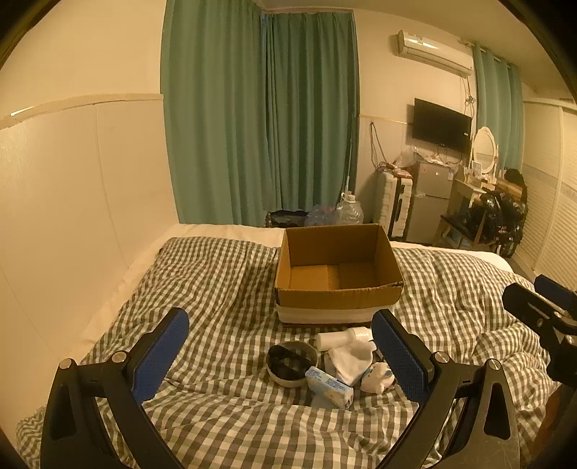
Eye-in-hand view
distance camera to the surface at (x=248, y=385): 13 in.
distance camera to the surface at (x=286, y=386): 12 in.
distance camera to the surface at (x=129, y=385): 2 in.
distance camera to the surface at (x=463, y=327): 13 in.
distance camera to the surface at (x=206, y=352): 15 in.
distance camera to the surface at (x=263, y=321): 17 in.
